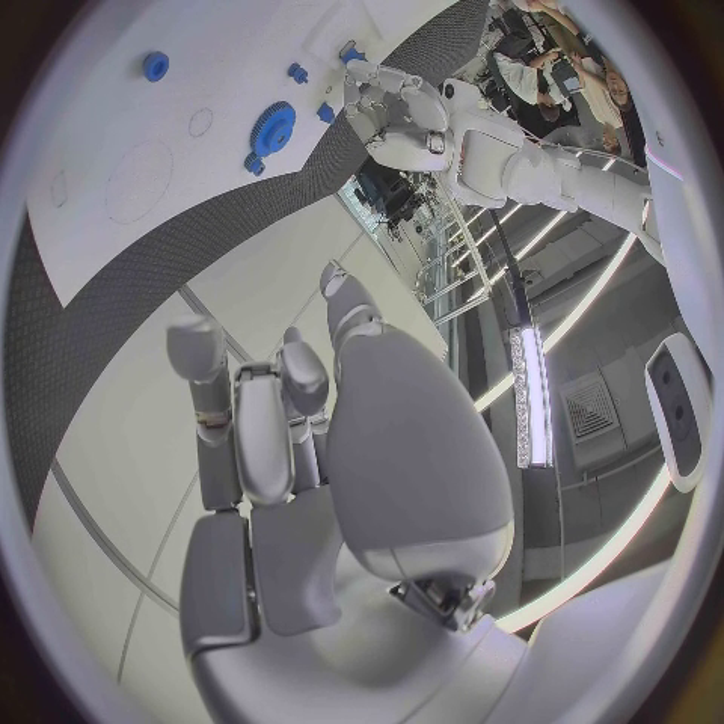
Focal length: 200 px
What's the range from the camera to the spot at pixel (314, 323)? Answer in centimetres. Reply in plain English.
The spot at pixel (314, 323) appears at a camera distance of 132.2 cm.
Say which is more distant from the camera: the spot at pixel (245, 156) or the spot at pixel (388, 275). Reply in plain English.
Of the spot at pixel (245, 156) and the spot at pixel (388, 275), the one farther from the camera is the spot at pixel (388, 275).
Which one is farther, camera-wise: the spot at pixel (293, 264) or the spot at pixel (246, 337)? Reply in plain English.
Depth comparison of the spot at pixel (293, 264) and the spot at pixel (246, 337): the farther is the spot at pixel (293, 264).
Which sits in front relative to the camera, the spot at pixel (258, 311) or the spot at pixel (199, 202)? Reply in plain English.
Comparing how far the spot at pixel (258, 311) and the spot at pixel (199, 202) are from the camera, the nearer is the spot at pixel (199, 202).
